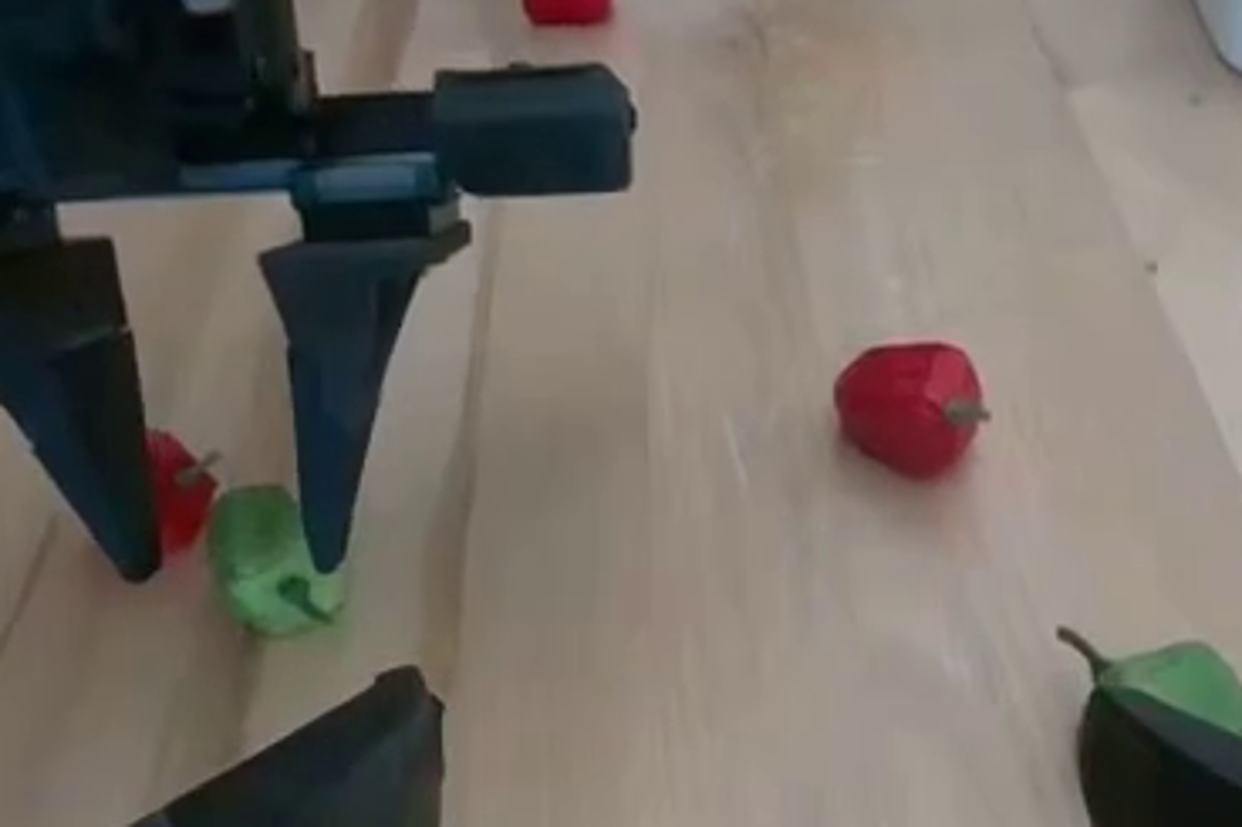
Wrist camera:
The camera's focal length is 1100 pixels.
- How much is the width of the pepper at x=909, y=383 (cm)?
- 3.4 cm.
- Give the depth of the pepper at x=909, y=383 relative to the camera. I need it in cm.
- 25.5 cm.
